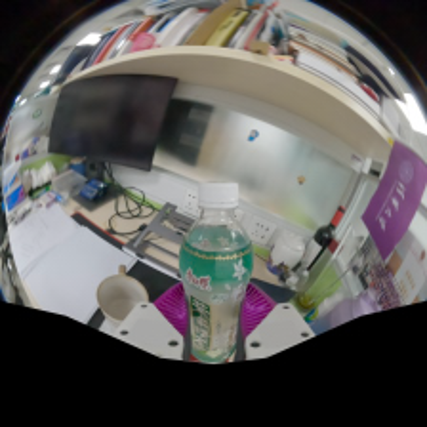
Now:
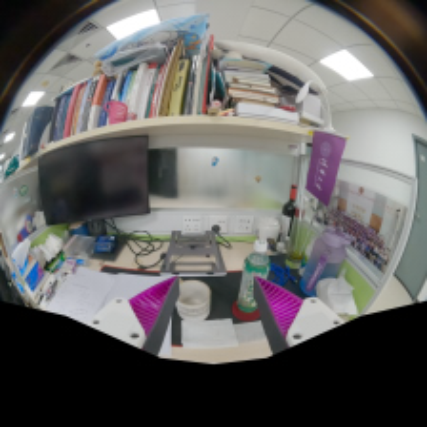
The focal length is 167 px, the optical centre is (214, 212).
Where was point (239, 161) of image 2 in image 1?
[285, 146]
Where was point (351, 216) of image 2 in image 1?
[397, 287]
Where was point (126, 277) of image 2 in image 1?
[88, 234]
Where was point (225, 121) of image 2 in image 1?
[276, 65]
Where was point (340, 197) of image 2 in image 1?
[396, 251]
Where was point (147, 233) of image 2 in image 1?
[143, 194]
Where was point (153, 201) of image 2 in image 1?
[162, 159]
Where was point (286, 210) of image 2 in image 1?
[320, 236]
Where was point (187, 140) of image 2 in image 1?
[226, 98]
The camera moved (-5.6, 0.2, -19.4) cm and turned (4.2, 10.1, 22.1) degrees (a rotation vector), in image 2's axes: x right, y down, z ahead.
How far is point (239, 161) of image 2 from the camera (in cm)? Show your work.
Match in image 1: (285, 146)
Lens distortion: too large to triangulate
Depth by eye ~ 67.1 cm
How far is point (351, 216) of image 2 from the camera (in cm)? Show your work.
Match in image 1: (397, 287)
Lens distortion: too large to triangulate
Depth by eye ~ 35.3 cm
